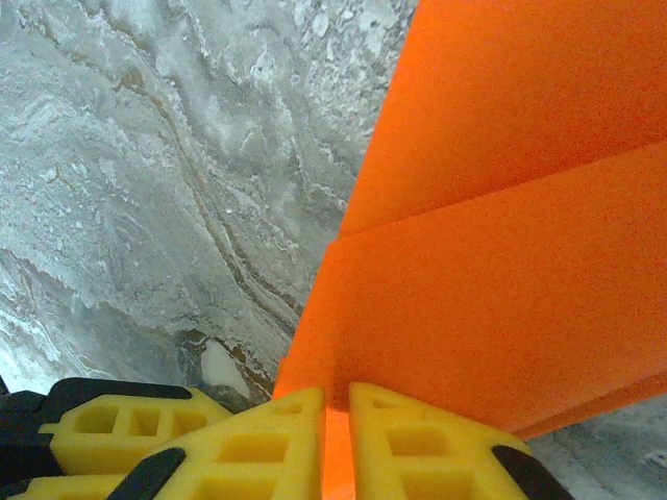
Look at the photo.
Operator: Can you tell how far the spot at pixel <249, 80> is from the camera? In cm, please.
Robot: Approx. 9 cm.
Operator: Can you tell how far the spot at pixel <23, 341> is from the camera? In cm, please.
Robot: Approx. 22 cm.
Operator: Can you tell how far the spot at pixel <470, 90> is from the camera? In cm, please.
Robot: Approx. 7 cm.
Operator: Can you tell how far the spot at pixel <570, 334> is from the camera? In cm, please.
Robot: Approx. 7 cm.
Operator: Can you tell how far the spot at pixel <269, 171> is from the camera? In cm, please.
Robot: Approx. 10 cm.
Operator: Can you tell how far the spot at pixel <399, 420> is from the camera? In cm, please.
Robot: Approx. 7 cm.
